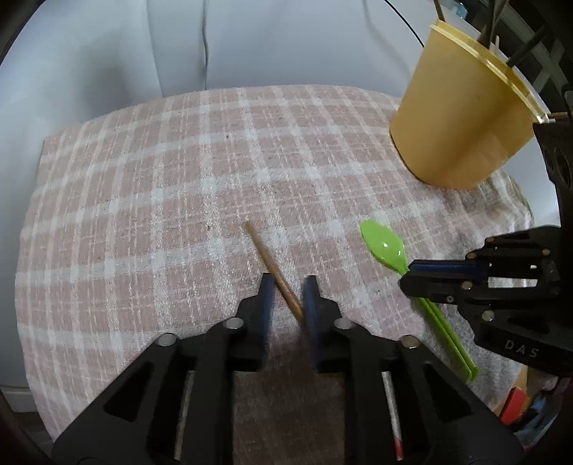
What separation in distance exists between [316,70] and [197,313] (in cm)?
37.6

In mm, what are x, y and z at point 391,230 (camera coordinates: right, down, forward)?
(77, 4, 149)

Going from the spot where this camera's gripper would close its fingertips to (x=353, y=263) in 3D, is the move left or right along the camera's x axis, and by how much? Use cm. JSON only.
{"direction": "right", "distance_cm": 4.2}

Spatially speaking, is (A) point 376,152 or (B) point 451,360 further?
(A) point 376,152

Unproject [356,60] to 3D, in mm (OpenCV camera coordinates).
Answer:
(112, -265, 267)

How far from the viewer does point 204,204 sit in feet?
0.451

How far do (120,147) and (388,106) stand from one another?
12.09 inches

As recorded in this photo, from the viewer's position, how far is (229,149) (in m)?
0.160

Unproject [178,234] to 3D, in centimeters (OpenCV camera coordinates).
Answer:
(-6.7, 0.6, 12.6)

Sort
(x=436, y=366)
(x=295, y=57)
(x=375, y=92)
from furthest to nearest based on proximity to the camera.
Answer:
(x=295, y=57) > (x=375, y=92) > (x=436, y=366)

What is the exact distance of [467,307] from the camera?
80 millimetres

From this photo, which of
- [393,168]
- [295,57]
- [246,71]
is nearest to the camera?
[393,168]

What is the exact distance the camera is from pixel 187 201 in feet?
0.448

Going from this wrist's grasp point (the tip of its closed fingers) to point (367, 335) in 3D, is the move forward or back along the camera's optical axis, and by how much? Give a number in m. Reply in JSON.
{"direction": "back", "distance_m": 0.061}

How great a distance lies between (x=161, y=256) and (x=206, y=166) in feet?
0.237

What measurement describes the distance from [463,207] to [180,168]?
26.6cm

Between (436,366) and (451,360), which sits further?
(451,360)

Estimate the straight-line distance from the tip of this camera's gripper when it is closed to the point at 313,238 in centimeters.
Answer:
3.2

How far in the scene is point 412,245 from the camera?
0.479 feet

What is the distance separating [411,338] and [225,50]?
432 mm

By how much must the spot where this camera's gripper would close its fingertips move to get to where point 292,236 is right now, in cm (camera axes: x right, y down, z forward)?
(0.4, -2.8, 0.6)

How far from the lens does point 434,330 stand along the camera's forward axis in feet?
0.387

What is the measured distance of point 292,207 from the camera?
145mm

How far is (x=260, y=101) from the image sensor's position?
0.637ft

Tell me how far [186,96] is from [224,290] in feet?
0.657

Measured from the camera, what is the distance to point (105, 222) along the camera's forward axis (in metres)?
0.119

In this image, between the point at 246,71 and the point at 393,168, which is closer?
the point at 393,168
